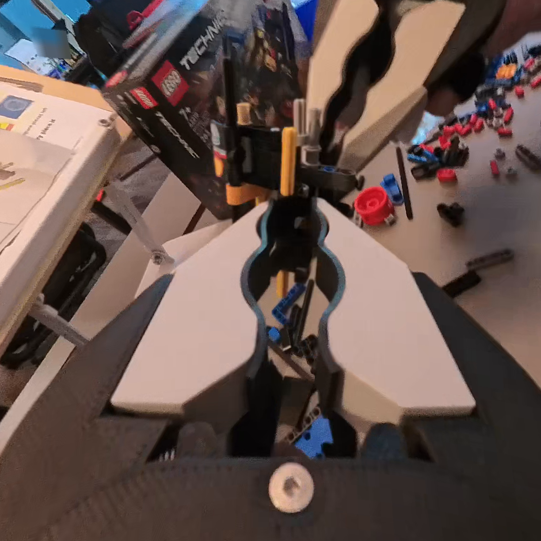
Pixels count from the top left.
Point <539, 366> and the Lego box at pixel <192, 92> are 348 mm apart.
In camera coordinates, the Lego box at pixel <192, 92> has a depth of 333 mm.
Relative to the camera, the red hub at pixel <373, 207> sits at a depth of 312 mm.
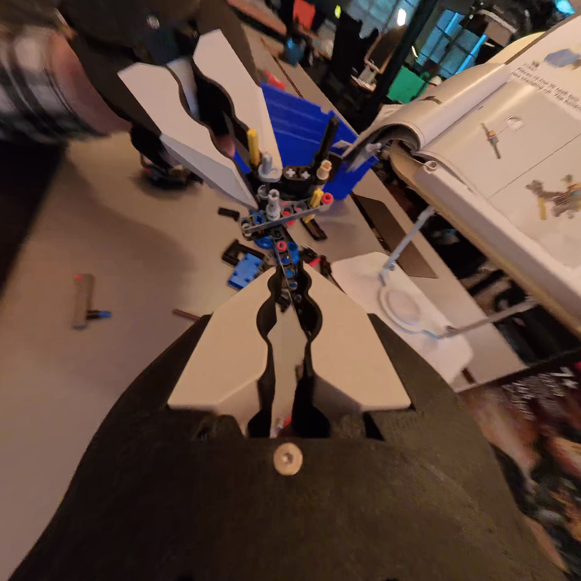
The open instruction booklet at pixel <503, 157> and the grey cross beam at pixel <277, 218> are 268 mm apart.
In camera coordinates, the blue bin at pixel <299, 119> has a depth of 557 mm.
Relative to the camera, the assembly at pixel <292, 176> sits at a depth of 129 mm.
